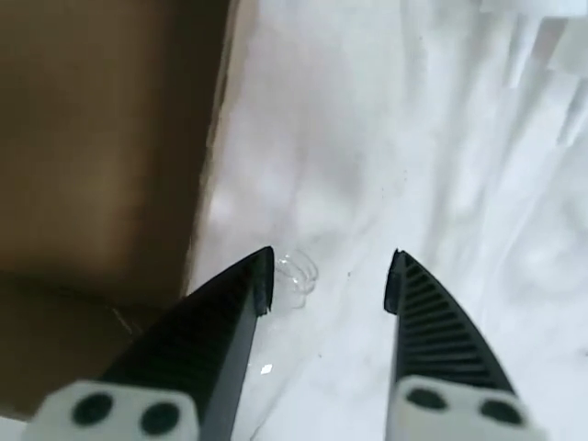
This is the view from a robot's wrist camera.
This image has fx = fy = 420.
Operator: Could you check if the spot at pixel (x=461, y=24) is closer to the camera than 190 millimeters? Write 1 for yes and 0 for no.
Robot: 1
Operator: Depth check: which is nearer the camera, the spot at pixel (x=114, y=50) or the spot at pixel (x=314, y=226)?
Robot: The spot at pixel (x=114, y=50)
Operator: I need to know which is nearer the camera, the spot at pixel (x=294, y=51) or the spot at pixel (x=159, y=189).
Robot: The spot at pixel (x=294, y=51)
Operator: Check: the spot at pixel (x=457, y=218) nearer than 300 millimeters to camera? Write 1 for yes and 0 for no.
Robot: 1
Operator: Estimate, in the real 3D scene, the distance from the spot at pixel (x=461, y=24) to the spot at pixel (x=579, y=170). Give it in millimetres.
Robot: Roughly 59 millimeters
